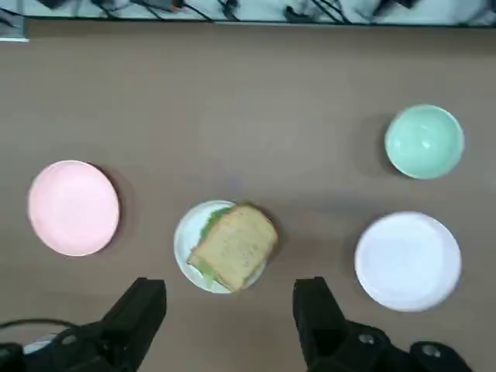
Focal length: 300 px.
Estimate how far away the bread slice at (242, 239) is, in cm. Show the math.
Physical size: about 13.6 cm
Opposite edges: (214, 272), (263, 215)
Size in the image = sqrt((263 - 214)^2 + (272 - 215)^2) = 75 px
Depth = focal length * physical size / size in the image = 300 * 13.6 / 75 = 54.4 cm
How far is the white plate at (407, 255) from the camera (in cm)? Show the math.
Physical size: about 18.6 cm
Opposite edges: (355, 261), (460, 261)
Size in the image = 460 - 355 = 105 px
Depth = focal length * physical size / size in the image = 300 * 18.6 / 105 = 53.1 cm
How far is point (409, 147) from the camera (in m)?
0.543
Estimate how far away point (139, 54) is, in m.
0.596
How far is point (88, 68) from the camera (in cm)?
61.1
